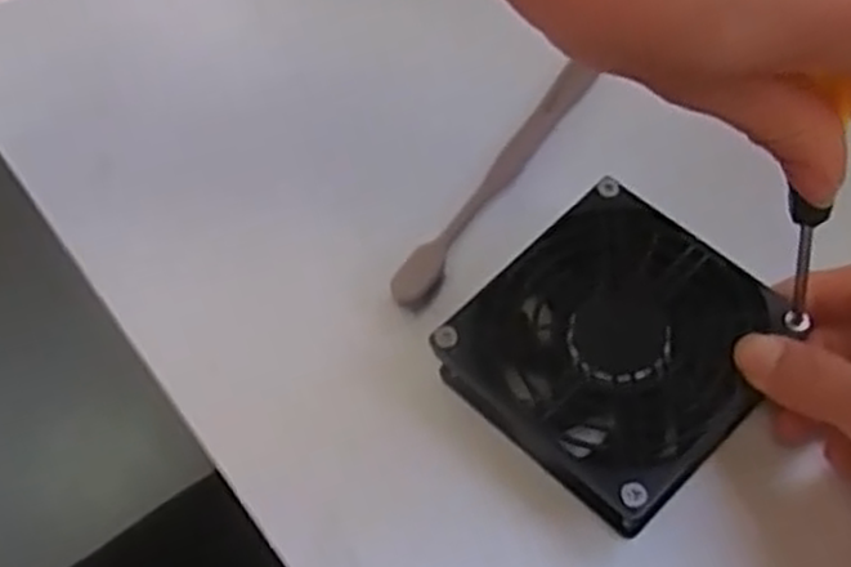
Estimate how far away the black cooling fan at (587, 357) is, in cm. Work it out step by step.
Edge pixels: (517, 256), (727, 439)
Physical size ≈ 9.6 cm
Apparent size = √((727 − 517)² + (439 − 256)²) = 279 px
Focal length ≈ 960 px
Depth = focal length × physical size ÷ apparent size = 960 × 9.6 ÷ 279 = 33.0 cm
